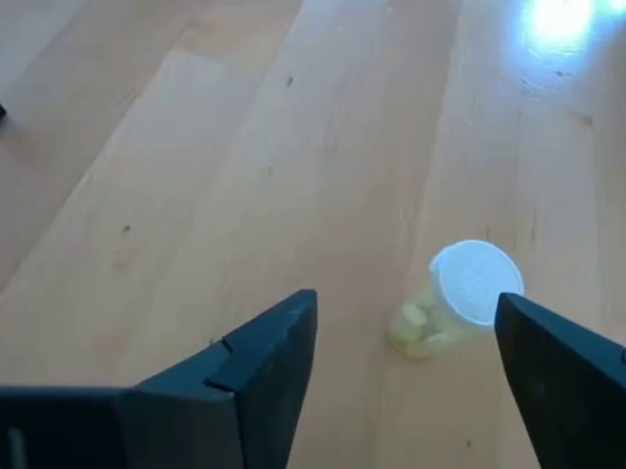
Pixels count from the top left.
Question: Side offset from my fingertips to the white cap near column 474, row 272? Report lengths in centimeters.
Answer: right 2.2cm

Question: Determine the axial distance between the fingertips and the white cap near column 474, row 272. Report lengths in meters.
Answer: approximately 0.017m

